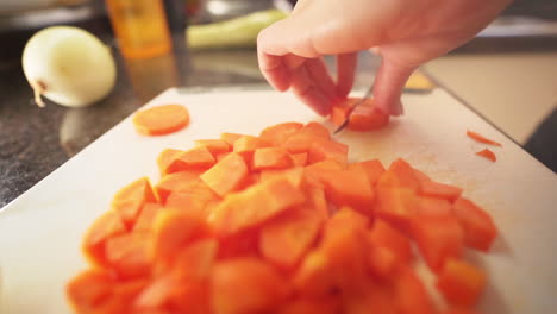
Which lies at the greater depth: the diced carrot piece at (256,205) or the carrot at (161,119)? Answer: the carrot
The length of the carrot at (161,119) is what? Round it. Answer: 4 centimetres
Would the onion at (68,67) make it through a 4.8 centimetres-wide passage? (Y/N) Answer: N
